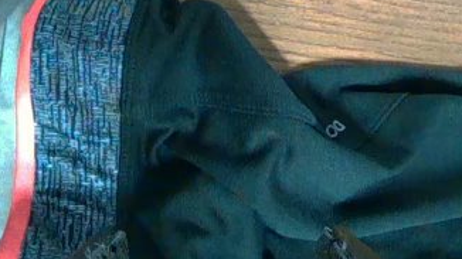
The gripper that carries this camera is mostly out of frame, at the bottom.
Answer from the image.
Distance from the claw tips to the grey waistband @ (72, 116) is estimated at 114 mm.
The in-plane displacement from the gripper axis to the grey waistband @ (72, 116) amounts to 61 mm left and 22 mm down.
